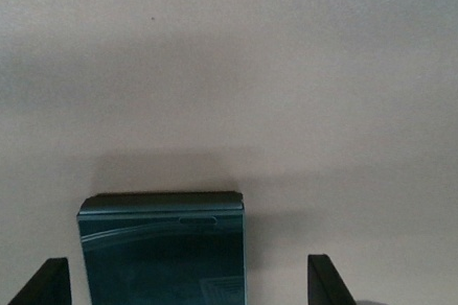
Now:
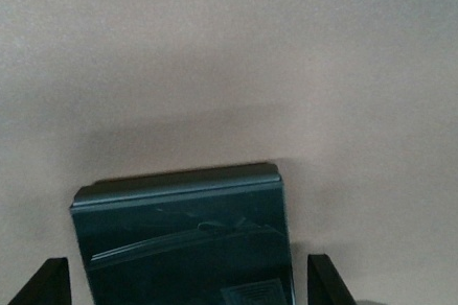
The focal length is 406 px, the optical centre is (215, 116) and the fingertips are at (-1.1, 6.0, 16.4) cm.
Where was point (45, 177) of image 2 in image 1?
[56, 186]
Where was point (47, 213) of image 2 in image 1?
[54, 215]
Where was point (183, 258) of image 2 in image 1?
[165, 260]
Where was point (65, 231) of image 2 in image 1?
[69, 231]
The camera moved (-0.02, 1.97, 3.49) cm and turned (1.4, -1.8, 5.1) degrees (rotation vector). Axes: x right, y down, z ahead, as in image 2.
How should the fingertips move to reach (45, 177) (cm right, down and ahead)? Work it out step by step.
Match in image 1: (56, 186)
Lens distortion: small
Corrected for the turn = (56, 186) rotated by (-1.4, 1.8, -5.1) degrees = (77, 209)
Parallax in x = 77 − 45 = 32 px
Pixels from centre = 77 − 215 = -138 px
Depth = (focal length × move right − pixels from centre × move ahead) ÷ parallax = (406 × (-0.02) − (-138) × 3.49) ÷ 32 = (-8.12 − (-481.62)) ÷ 32 = 473.5 ÷ 32 = 14.8 cm
Right of the camera = (x − centre x) × depth ÷ focal length = (45 − 215) × 14.8 ÷ 406 = -6.2 cm
Down from the camera = (y − centre y) × depth ÷ focal length = (177 − 116) × 14.8 ÷ 406 = 2.2 cm
Offset = (right, down, depth) − fingertips = (-6.2, 2.2, 14.8) − (-1.1, 6.0, 16.4) = (-5.1, -3.8, -1.6) cm
If I closed now, would that point be between the fingertips? no
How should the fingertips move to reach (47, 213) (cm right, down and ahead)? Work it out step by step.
Match in image 1: (54, 215)
Lens distortion: small
Corrected for the turn = (54, 215) rotated by (-1.4, 1.8, -5.1) degrees = (77, 238)
Parallax in x = 77 − 47 = 30 px
Pixels from centre = 77 − 215 = -138 px
Depth = (focal length × move right − pixels from centre × move ahead) ÷ parallax = (406 × (-0.02) − (-138) × 3.49) ÷ 30 = (-8.12 − (-481.62)) ÷ 30 = 473.5 ÷ 30 = 15.8 cm
Right of the camera = (x − centre x) × depth ÷ focal length = (47 − 215) × 15.8 ÷ 406 = -6.5 cm
Down from the camera = (y − centre y) × depth ÷ focal length = (213 − 116) × 15.8 ÷ 406 = 3.8 cm
Offset = (right, down, depth) − fingertips = (-6.5, 3.8, 15.8) − (-1.1, 6.0, 16.4) = (-5.4, -2.2, -0.6) cm
If I closed now, would that point be between the fingertips? no
